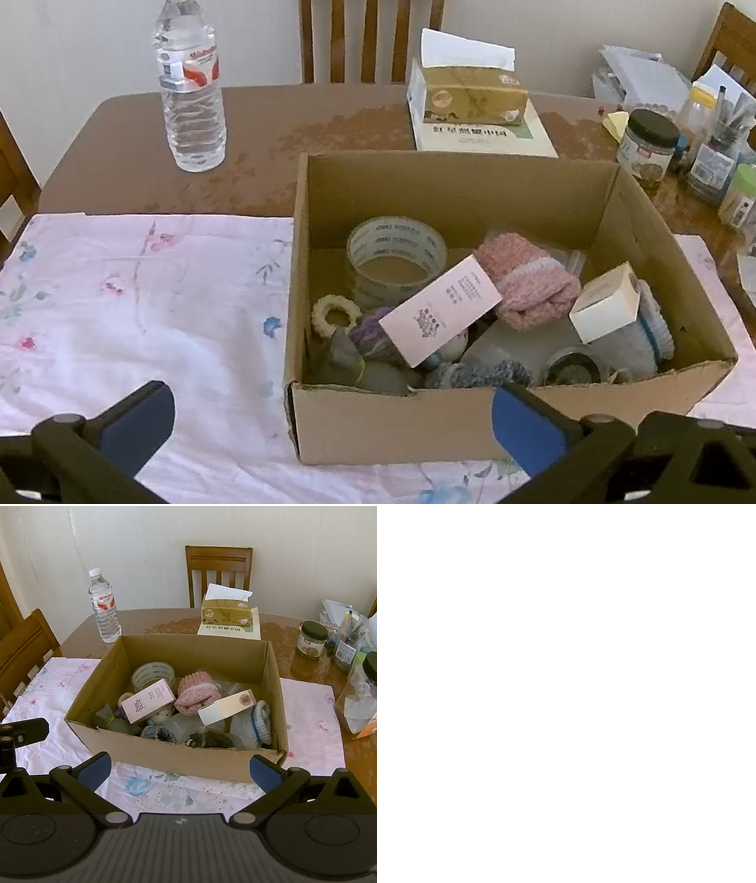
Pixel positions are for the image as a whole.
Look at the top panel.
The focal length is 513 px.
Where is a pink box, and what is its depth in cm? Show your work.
Location: (443, 309)
Opposite edges: (394, 344), (487, 277)
Apparent span = sqrt((487 - 394)**2 + (344 - 277)**2) = 115 px
Physical span ~ 7.8 cm
Depth = focal length * physical span / apparent span = 513 * 7.8 / 115 = 34.8 cm
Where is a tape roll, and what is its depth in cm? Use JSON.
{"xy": [395, 258], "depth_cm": 46.2}
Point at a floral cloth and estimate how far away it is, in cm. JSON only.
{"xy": [134, 312], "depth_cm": 41.0}
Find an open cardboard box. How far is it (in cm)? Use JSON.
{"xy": [395, 434], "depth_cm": 28.6}
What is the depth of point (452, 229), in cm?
45.3
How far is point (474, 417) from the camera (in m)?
0.266
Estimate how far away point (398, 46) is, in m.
1.249
